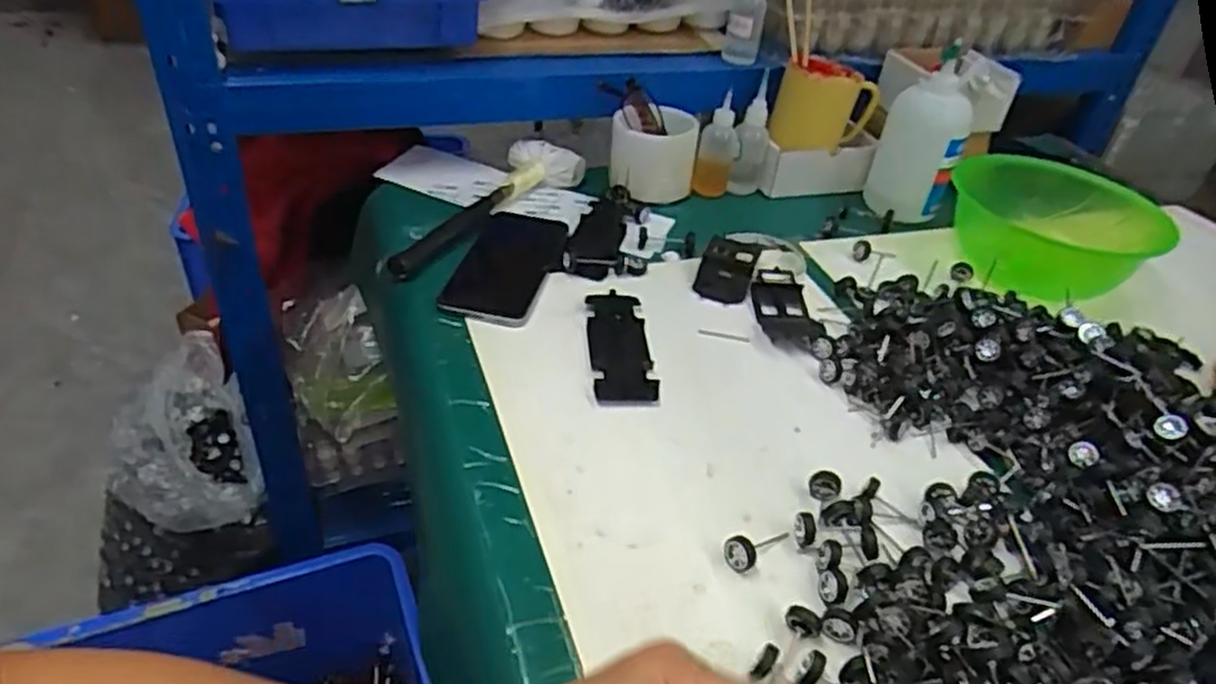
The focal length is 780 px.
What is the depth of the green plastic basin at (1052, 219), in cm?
77.2
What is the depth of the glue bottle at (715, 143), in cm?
81.0
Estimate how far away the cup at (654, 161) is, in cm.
80.2
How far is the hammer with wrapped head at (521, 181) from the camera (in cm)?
74.0
